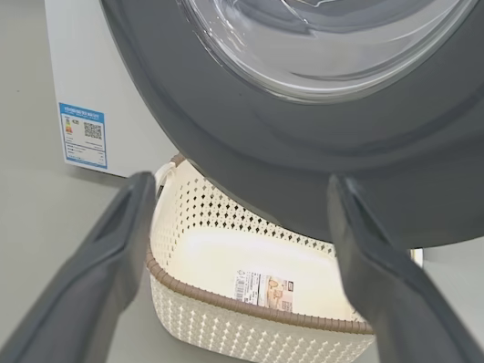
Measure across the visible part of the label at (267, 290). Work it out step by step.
Actual span ≈ 7.5 cm
Edge pixels: (235, 283), (292, 296)
Span in pixels = √((292 - 235)² + (296 - 283)²) = 58 px
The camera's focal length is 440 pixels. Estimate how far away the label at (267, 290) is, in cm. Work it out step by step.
Distance from the camera = focal length · actual span / span in pixels = 440 · 7.5 / 58 = 56.9 cm
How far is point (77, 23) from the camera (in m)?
0.52
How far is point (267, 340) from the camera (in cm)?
43.1
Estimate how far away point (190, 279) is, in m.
0.57
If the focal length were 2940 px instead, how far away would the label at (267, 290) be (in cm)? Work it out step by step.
Distance from the camera = focal length · actual span / span in pixels = 2940 · 7.5 / 58 = 380.2 cm
